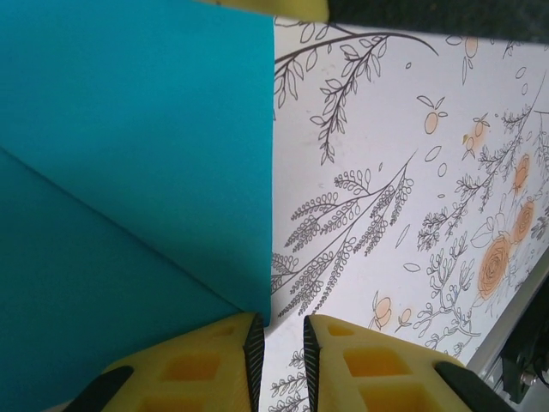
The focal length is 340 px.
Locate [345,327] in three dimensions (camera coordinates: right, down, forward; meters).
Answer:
(0.016, 0.029, 0.079)

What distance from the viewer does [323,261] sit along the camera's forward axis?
0.347ft

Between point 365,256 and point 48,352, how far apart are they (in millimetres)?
94

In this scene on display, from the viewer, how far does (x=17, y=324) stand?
0.06 m

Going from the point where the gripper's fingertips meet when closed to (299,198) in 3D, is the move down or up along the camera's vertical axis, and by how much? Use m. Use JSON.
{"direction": "up", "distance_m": 0.037}

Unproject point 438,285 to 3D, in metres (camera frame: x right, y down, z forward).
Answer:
(0.077, 0.038, 0.159)

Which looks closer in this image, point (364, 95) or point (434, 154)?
point (364, 95)

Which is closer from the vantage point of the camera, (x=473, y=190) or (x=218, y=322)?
(x=218, y=322)

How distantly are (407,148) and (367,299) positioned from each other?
5.8cm

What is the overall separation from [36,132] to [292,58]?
0.188 feet

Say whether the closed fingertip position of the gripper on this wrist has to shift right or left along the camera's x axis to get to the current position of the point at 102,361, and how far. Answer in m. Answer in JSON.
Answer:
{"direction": "left", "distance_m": 0.040}

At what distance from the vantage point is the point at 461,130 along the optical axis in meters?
0.14

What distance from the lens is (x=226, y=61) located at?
75mm

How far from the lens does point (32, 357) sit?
0.209 ft

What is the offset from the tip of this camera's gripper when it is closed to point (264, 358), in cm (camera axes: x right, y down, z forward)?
(-0.6, 1.1, 0.6)

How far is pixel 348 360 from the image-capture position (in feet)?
0.23

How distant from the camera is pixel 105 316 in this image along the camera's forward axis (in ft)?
0.23

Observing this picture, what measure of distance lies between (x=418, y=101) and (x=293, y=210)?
64 mm

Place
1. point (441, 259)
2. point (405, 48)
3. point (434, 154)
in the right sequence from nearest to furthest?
point (405, 48)
point (434, 154)
point (441, 259)

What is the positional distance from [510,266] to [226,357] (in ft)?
0.72

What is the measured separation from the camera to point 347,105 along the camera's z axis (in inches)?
3.83

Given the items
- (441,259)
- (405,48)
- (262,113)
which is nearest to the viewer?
(262,113)

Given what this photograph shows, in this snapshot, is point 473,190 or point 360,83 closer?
point 360,83

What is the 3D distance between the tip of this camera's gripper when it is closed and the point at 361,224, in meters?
0.04

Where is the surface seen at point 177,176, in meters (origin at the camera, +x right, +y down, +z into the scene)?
(-0.022, -0.007, 0.075)

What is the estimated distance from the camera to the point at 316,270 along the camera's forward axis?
0.344ft

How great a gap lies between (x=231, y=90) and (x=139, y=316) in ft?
0.18
